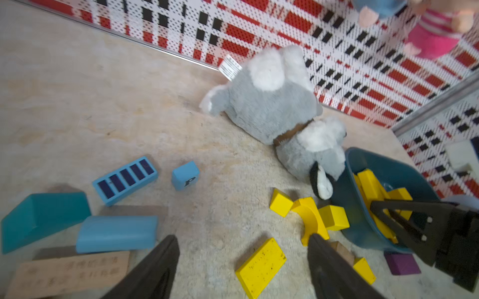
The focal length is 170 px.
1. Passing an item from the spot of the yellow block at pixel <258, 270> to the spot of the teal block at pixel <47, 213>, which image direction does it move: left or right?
Left.
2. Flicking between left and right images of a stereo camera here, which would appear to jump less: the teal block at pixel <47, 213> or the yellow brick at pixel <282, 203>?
The yellow brick.
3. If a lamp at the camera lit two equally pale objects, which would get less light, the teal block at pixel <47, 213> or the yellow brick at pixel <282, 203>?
The yellow brick.
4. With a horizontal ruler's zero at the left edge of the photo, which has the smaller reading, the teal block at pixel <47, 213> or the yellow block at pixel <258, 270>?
The teal block.
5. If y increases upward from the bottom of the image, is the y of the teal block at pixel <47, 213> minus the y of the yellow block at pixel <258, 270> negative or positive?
Positive.
